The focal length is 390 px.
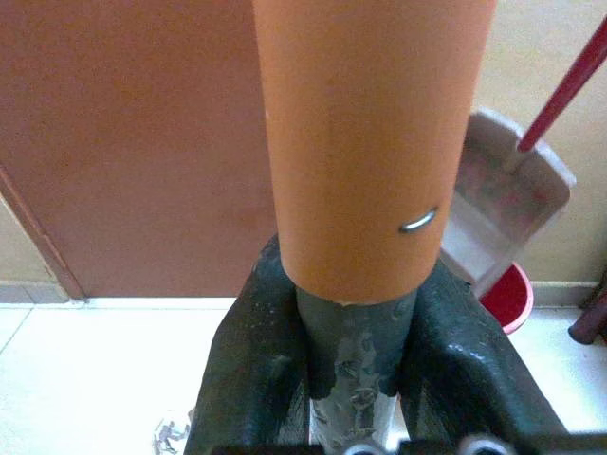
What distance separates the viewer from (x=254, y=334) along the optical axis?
0.200 ft

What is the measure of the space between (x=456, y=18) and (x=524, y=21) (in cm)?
67.5

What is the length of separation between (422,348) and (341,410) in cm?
2.4

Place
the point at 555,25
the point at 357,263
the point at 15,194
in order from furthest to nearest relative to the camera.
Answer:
the point at 15,194 → the point at 555,25 → the point at 357,263

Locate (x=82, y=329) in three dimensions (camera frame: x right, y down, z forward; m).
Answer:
(-0.538, 0.241, 0.916)

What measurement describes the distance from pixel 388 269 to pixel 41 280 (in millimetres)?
1111

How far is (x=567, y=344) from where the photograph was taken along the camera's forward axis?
87.3 centimetres

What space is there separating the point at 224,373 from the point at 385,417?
42 millimetres

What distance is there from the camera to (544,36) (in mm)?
587

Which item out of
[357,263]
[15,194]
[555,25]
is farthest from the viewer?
[15,194]

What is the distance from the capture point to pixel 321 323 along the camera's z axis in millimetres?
62

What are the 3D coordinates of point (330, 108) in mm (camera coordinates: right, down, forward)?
(3, -16, 51)

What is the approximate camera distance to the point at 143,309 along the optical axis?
953 mm

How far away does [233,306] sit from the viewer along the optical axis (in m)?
0.069

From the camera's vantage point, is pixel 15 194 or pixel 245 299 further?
pixel 15 194

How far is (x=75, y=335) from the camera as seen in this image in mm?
906

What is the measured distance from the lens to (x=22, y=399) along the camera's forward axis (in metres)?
0.806

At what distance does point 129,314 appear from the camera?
94.3cm

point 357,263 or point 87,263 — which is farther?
point 87,263

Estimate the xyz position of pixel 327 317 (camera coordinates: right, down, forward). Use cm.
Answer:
(0.3, 1.4, 6.1)

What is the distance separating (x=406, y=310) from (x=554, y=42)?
0.710 meters
